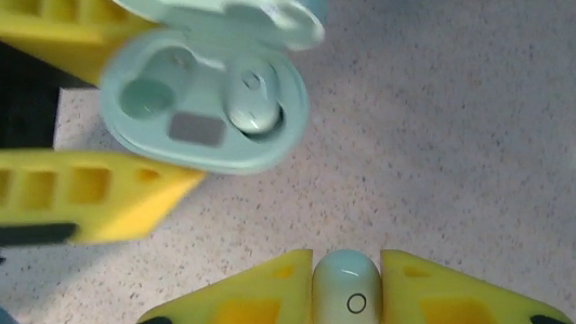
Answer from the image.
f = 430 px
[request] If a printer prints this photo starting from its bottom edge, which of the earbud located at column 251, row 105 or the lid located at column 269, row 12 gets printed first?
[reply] the earbud
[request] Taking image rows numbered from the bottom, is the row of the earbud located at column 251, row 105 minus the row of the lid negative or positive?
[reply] negative
